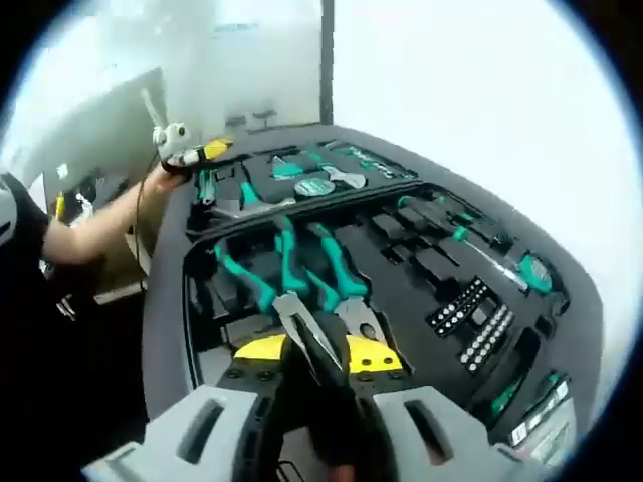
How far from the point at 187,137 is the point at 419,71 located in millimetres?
666

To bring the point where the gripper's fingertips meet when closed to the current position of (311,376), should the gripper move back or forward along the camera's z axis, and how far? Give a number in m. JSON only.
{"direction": "back", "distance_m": 0.031}

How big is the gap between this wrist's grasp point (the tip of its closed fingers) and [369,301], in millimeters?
37

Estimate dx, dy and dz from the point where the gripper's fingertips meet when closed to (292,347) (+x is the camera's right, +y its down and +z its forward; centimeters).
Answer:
(-2.6, 0.5, -2.0)

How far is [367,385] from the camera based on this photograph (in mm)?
66

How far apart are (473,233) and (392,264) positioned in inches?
5.48

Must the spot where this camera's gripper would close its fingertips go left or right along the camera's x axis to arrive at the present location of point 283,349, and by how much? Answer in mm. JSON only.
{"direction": "left", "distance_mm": 29}

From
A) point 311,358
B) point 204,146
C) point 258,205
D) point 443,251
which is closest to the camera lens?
point 311,358

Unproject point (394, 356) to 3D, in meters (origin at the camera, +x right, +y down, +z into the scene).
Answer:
(0.036, 0.056, 0.086)

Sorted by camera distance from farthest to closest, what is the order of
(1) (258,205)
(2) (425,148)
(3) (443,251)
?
(2) (425,148)
(1) (258,205)
(3) (443,251)

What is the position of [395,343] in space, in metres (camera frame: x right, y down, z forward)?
(0.050, 0.069, 0.123)

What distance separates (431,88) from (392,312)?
25.16 inches

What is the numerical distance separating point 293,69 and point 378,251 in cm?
100.8

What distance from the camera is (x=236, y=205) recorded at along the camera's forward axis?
0.856 feet

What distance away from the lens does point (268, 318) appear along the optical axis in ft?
0.47

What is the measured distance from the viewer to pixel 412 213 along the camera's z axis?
246 mm

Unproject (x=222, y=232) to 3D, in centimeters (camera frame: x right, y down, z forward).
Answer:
(-10.2, -0.8, 20.8)

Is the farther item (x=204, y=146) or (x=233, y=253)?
(x=204, y=146)

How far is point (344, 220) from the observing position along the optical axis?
25.5 centimetres

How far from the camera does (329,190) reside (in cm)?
27.7

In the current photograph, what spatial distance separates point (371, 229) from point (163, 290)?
0.25m

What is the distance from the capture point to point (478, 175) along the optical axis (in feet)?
1.39

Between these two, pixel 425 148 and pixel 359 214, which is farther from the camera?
pixel 425 148

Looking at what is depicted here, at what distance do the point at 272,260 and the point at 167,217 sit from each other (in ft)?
0.87

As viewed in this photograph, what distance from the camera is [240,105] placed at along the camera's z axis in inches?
30.60

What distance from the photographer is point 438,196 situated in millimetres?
293
